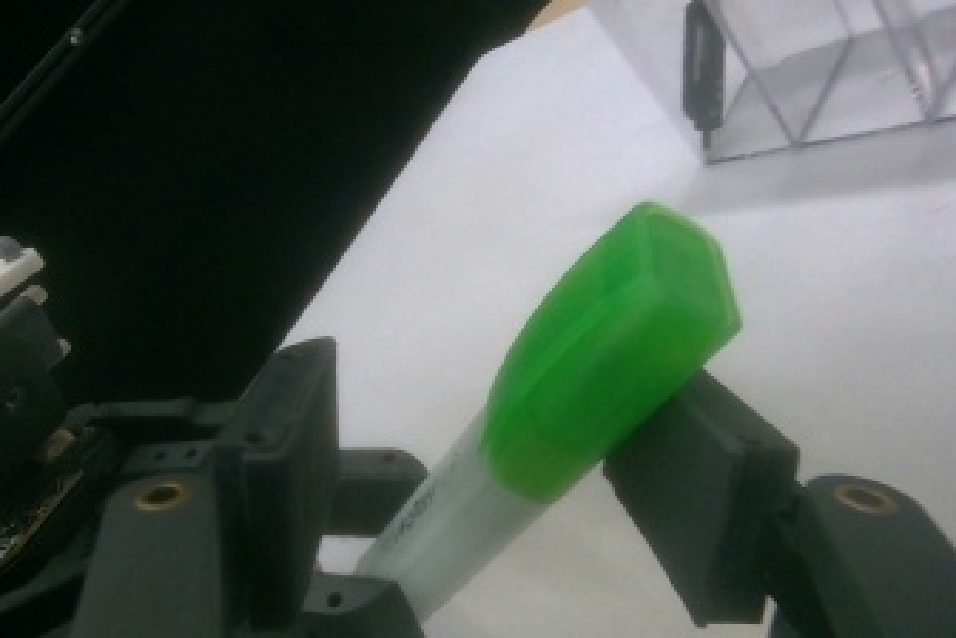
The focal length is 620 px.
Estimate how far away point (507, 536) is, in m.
0.102
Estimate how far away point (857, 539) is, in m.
0.060
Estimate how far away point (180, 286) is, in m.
1.189
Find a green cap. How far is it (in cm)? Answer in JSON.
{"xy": [633, 320], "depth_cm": 7.1}
